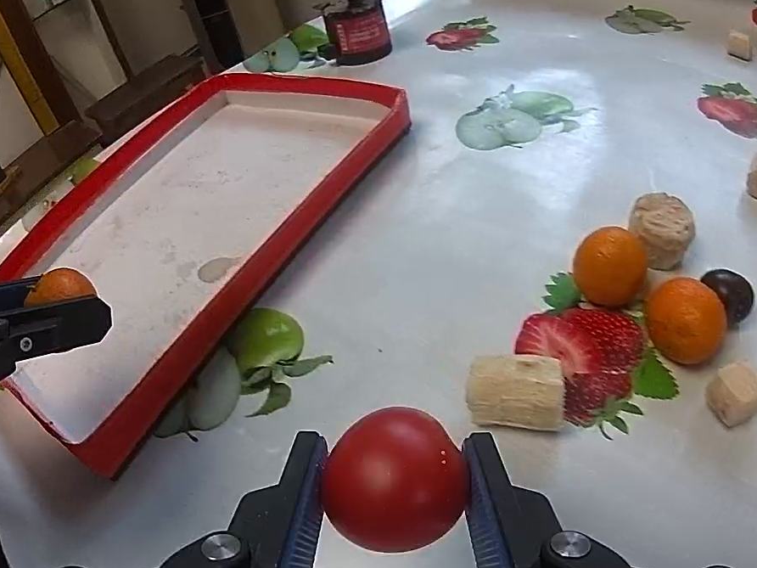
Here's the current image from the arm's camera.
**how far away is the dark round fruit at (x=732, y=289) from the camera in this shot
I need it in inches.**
7.5 in, roughly.

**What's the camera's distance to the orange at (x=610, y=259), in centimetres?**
20.9 cm or so.

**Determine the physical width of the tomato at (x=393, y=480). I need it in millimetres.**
The tomato at (x=393, y=480): about 31 mm.

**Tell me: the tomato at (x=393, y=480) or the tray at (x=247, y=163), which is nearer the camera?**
the tomato

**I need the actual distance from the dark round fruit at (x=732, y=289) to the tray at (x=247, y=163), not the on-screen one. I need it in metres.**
The distance is about 0.316 m.

